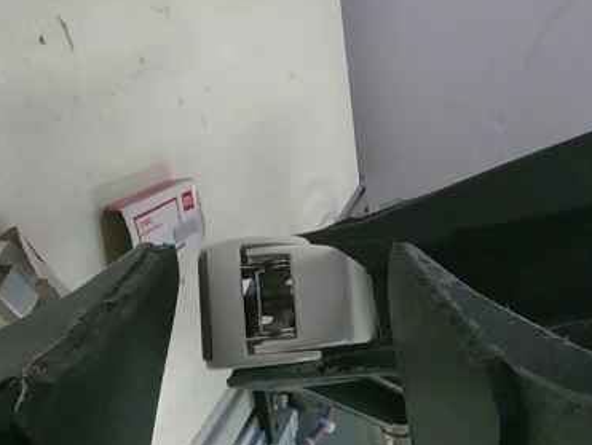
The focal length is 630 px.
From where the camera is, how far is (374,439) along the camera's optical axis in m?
0.855

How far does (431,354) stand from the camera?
4.10 inches

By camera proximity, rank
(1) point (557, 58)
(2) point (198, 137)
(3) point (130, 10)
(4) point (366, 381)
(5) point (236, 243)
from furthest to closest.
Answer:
(1) point (557, 58) > (2) point (198, 137) > (3) point (130, 10) > (4) point (366, 381) > (5) point (236, 243)

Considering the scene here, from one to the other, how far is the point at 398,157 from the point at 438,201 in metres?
0.596

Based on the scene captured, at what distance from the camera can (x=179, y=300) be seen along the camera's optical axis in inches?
13.66

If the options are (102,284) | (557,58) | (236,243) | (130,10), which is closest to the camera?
(102,284)

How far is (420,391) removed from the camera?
11.3 cm

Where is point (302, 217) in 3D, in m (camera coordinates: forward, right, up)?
(0.551, 0.005, 0.005)

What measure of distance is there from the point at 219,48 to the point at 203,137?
6.5 centimetres

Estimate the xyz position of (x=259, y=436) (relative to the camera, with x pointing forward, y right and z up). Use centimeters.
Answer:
(46.2, -2.7, -15.4)

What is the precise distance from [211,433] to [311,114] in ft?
1.014

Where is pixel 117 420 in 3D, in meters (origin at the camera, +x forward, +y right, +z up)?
(0.102, -0.029, -0.032)

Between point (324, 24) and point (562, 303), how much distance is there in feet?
1.637

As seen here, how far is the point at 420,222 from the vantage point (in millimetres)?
180

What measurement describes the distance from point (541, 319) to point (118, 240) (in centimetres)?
18.7

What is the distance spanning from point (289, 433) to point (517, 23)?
48.5cm

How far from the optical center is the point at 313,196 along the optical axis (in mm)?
588

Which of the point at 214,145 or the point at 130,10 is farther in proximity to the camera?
the point at 214,145

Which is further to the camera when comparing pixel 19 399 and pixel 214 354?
pixel 214 354

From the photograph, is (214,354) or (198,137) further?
(198,137)

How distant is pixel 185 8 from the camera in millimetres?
352

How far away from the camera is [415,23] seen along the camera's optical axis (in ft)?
2.299

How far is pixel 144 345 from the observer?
0.392 ft
